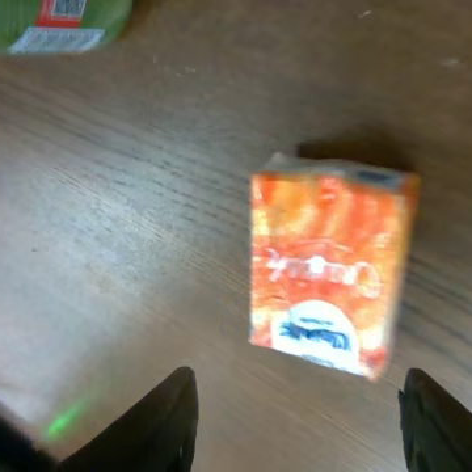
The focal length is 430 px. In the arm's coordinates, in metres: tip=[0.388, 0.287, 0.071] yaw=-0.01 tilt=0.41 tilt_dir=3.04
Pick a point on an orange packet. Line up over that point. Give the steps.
Orange packet: pixel (333, 207)
Going straight down, the gripper lands at: (361, 286)
Error right in the image ~ -0.010 m
Error up in the image ~ 0.025 m
Image right, in the arm's axes = (cos(yaw), sin(yaw)) = (cos(-0.01), sin(-0.01)) = (1.000, -0.010)
Image up, in the arm's axes = (-sin(yaw), cos(yaw)) = (0.010, 1.000)
Move = error right * image right + error up * image up = -0.010 * (1.000, -0.010) + 0.025 * (0.010, 1.000) = (-0.010, 0.025) m
Target = tip + move = (0.388, 0.287) + (-0.010, 0.025) = (0.378, 0.312) m
Length of the move = sqrt((-0.010)**2 + 0.025**2) = 0.027 m
Lined up before moving (within 0.02 m)? 0.027 >= 0.02, so no
